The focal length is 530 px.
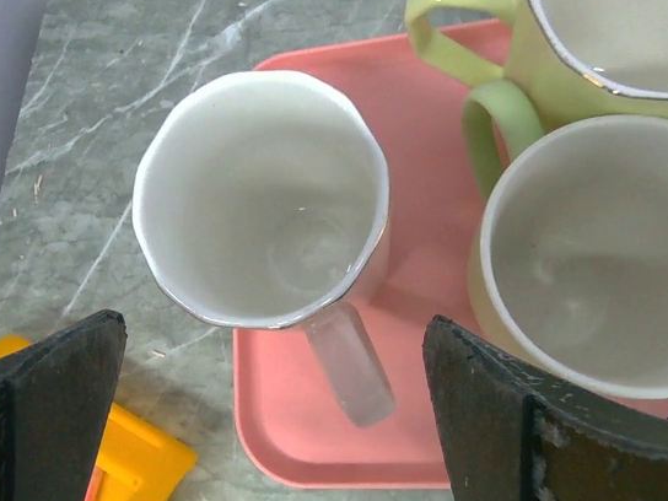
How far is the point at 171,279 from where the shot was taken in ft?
0.53

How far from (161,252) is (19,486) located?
8.7cm

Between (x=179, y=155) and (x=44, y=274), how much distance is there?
176mm

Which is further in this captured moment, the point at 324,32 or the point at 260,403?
the point at 324,32

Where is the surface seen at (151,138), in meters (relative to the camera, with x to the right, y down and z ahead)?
(-0.107, -0.066, 0.303)

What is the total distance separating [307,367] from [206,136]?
0.431ft

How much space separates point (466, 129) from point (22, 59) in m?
0.30

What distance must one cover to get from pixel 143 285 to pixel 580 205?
217 millimetres

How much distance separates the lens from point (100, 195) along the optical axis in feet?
0.99

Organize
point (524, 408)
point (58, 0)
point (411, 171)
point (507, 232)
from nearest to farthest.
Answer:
point (524, 408) → point (507, 232) → point (411, 171) → point (58, 0)

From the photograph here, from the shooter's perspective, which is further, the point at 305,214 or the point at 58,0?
the point at 58,0

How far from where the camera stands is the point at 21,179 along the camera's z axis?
0.31 m

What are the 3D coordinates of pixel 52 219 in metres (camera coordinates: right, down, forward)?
(-0.168, -0.019, 0.303)

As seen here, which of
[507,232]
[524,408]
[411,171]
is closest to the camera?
[524,408]

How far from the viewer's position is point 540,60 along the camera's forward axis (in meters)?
0.17

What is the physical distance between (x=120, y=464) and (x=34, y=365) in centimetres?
14.9

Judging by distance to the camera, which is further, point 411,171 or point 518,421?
point 411,171

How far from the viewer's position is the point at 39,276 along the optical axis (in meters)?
0.30

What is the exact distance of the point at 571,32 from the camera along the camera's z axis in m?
0.16

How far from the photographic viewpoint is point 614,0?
16.1 cm

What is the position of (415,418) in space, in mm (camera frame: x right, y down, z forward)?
(38, 79, 251)

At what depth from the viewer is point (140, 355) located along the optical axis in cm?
27.8

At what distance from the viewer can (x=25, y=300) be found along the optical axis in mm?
295
